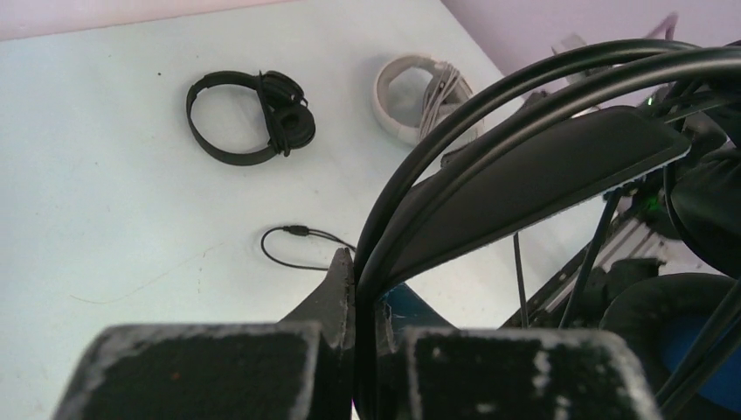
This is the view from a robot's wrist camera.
Query: What should the robot do to move the small black headphones seen at [289, 118] to where the white headphones seen at [448, 92] is? Give the distances along the camera's left/right, up/down and forward/back. Give it in mm. Use signs: + is right and down and forward.
Result: 254, -64, 78
Query: Is the small black headphones seen at [289, 118] skinnier than 80 millimetres?
Result: no
